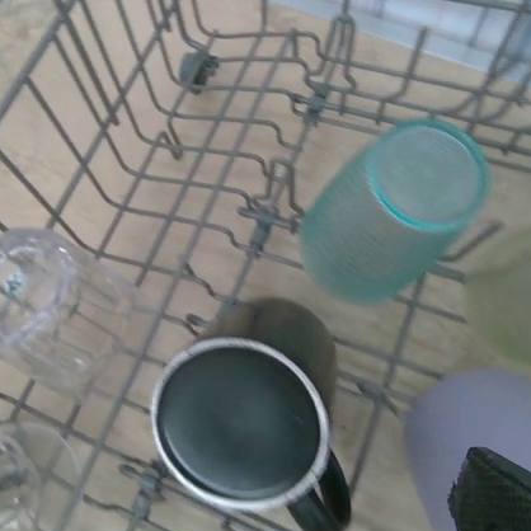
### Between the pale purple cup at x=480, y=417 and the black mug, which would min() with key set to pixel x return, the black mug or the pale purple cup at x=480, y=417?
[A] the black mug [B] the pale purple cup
[A]

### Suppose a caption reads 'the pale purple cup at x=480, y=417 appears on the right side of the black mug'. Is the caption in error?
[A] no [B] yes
[A]

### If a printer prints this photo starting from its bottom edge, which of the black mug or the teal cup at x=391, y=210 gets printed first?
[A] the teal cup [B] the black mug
[B]

